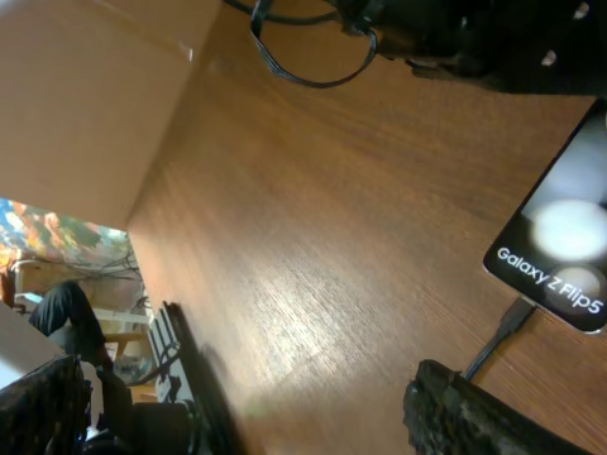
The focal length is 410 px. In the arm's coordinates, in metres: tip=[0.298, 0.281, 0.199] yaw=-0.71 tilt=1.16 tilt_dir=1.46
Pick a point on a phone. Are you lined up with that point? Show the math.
Phone: pixel (574, 252)
Where the gripper would land if lowered vertically: (574, 399)
Gap right in the picture ≈ 0.022 m
Gap up in the picture ≈ 0.074 m
Picture right, in the arm's axes = (cos(yaw), sin(yaw)) = (cos(-0.71), sin(-0.71)) = (0.758, -0.652)
Picture up, in the arm's axes = (-sin(yaw), cos(yaw)) = (0.652, 0.758)
Move = gap right × picture right + gap up × picture up = 0.022 × (0.758, -0.652) + 0.074 × (0.652, 0.758) = (0.065, 0.042) m
Target = tip + move = (0.298, 0.281) + (0.065, 0.042) = (0.363, 0.323) m
Distance to move = √(0.065² + 0.042²) = 0.077 m
Lined up (within 0.02 m)? 0.077 ≥ 0.02, so no
